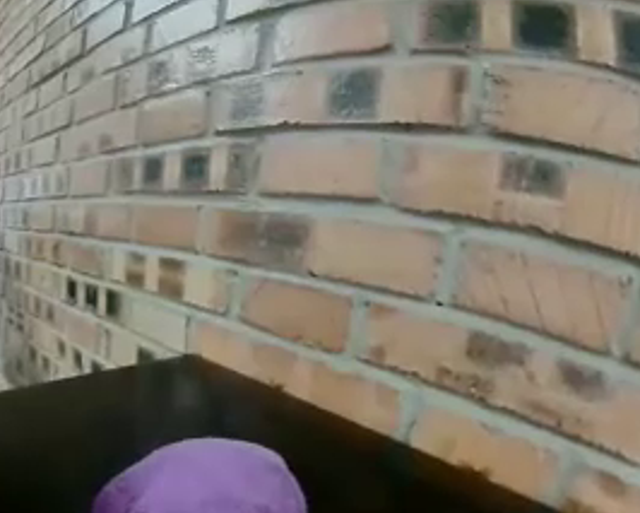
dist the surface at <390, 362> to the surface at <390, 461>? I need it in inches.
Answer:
3.0 inches
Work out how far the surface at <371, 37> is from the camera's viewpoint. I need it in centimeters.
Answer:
30.4 centimeters
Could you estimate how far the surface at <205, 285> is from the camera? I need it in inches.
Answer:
14.7 inches
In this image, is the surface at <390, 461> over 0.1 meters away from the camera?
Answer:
yep
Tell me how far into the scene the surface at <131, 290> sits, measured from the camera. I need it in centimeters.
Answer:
43.4 centimeters
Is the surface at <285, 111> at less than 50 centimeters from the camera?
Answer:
yep
